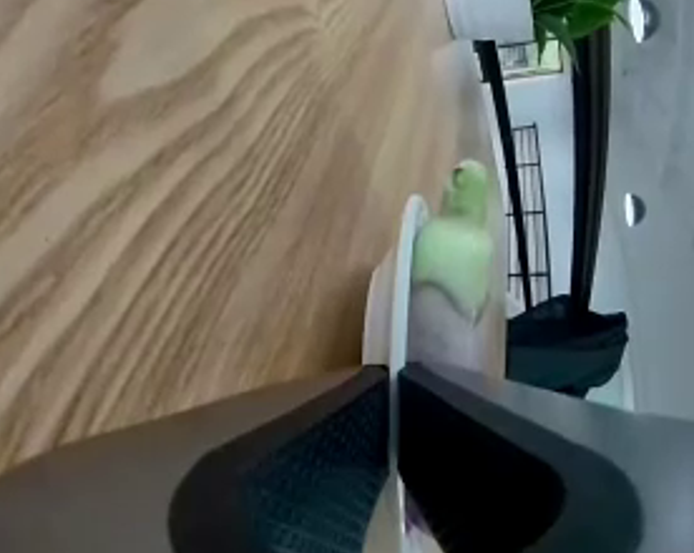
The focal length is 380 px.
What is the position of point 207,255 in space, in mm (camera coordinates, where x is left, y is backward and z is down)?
(35, -95, -5)

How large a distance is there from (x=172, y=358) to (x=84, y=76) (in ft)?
0.207

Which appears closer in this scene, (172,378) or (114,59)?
(114,59)

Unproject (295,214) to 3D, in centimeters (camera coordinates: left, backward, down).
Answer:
(1.8, -12.8, -2.1)

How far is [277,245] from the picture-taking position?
4.73 inches

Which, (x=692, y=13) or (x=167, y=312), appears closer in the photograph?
(x=167, y=312)

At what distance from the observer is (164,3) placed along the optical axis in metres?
0.072

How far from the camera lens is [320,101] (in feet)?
0.452

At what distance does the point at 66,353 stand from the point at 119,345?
1.1 cm

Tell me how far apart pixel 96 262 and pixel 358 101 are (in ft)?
0.452

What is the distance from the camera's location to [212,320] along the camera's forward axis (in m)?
0.098

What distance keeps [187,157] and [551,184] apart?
724.7cm

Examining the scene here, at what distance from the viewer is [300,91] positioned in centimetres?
12.5

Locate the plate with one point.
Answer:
(398,280)

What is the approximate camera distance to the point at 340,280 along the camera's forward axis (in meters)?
0.156

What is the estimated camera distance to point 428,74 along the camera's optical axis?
28.0 cm

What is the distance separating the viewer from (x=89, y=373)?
6.9 centimetres

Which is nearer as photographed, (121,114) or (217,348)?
(121,114)
